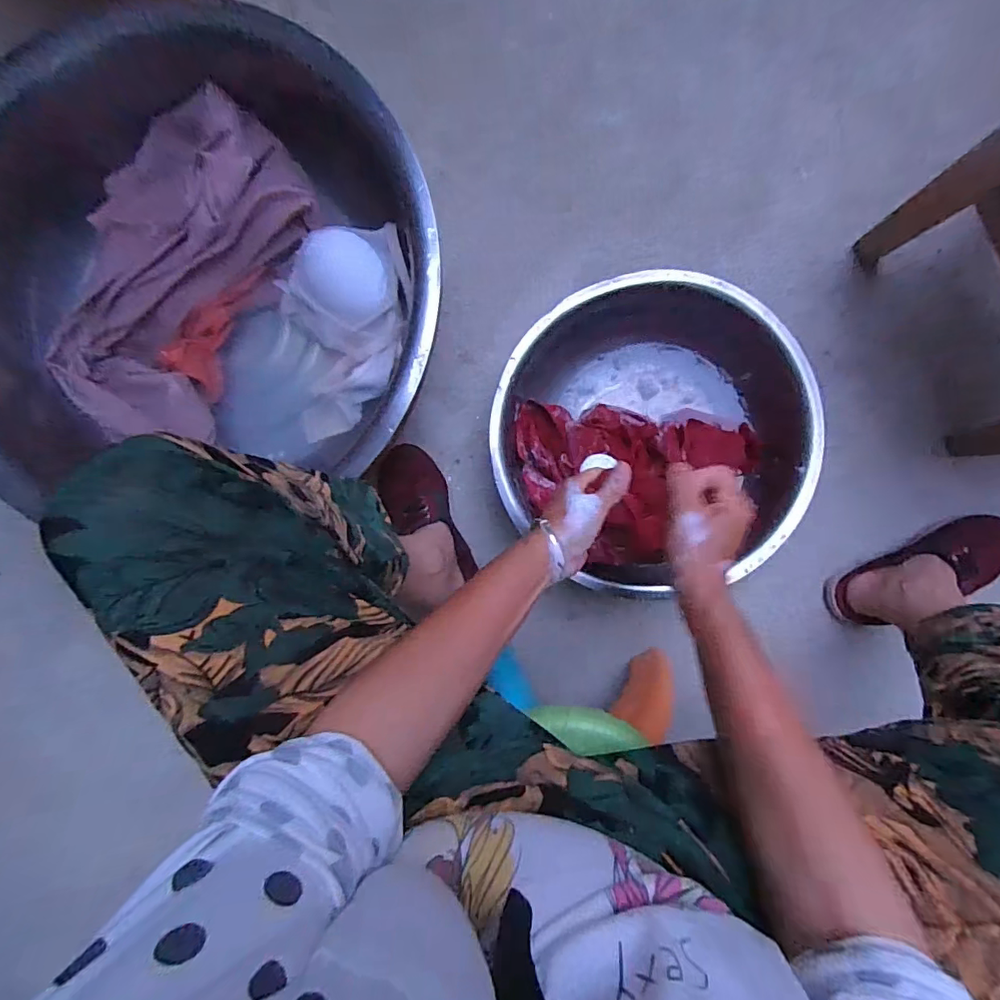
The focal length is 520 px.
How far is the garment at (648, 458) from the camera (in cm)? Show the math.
Edges: (512, 429), (759, 462)
Actual size ≈ 31.2 cm
Size in the image = sqrt((759 - 512)^2 + (462 - 429)^2) = 249 px
Distance = focal length * actual size / size in the image = 520 * 31.2 / 249 = 65.2 cm
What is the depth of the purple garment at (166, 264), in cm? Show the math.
Edges: (252, 114), (105, 433)
Actual size ≈ 41.7 cm
Size in the image = sqrt((252 - 105)^2 + (433 - 114)^2) = 351 px
Distance = focal length * actual size / size in the image = 520 * 41.7 / 351 = 61.8 cm
